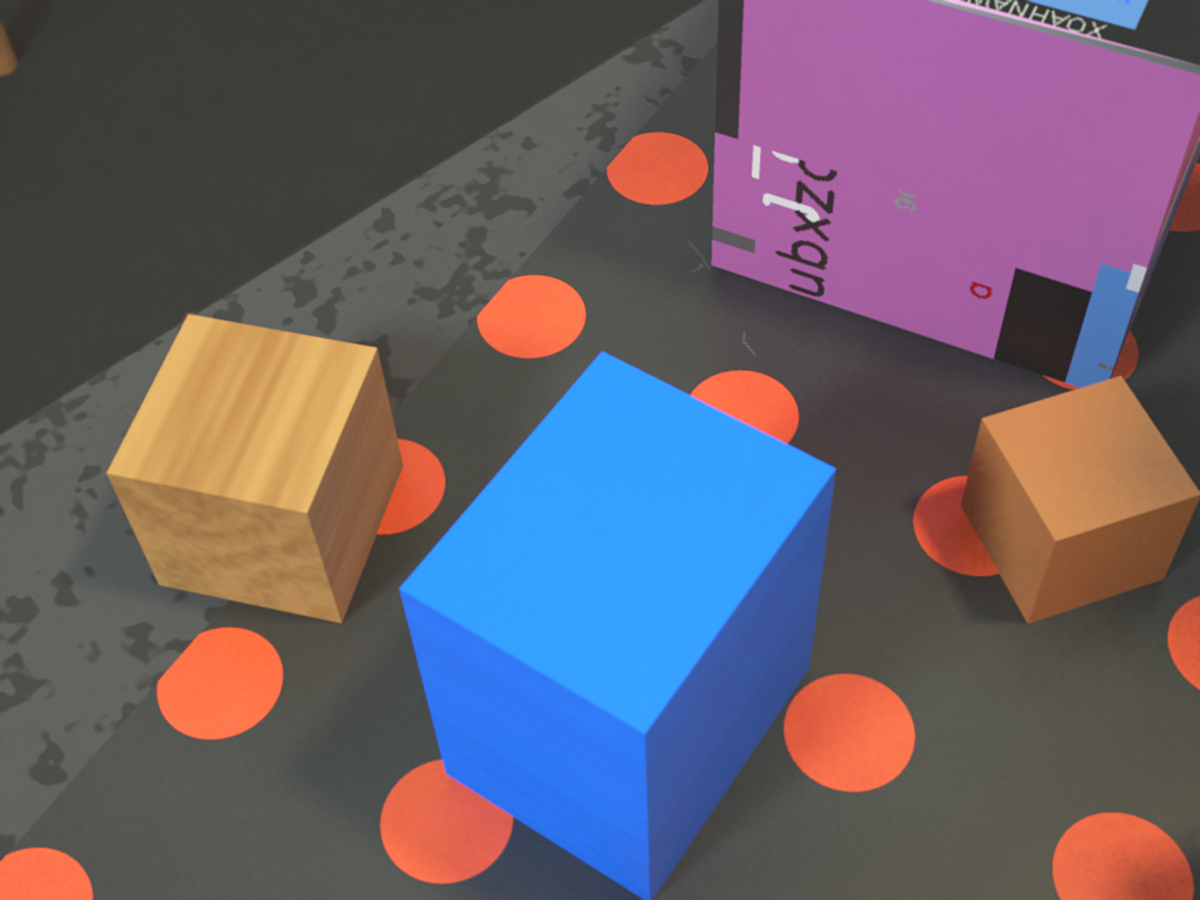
Query: Can you tell how far the spot at pixel <341, 1> is from the camera?
Result: Looks like 64.0 inches.
Query: How much is the distance from the block at <622, 618> to the spot at pixel <341, 1>?
Result: They're about 59.6 inches apart.
Query: How far into the scene is the spot at pixel <1176, 220>, counting from the camera?
Result: 12.2 inches from the camera.
